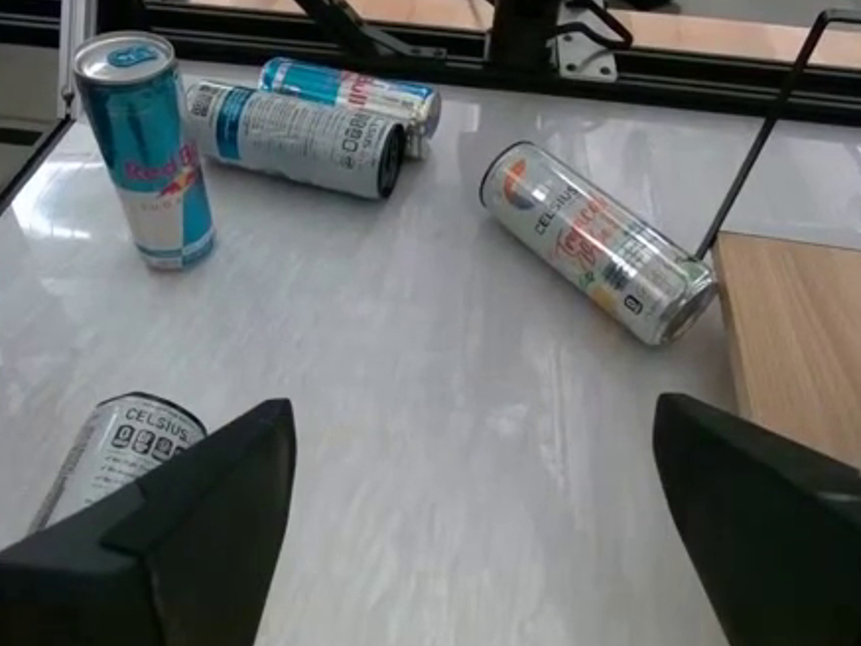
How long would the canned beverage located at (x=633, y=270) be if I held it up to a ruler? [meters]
0.160
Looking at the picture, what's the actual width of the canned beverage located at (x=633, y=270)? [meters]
0.053
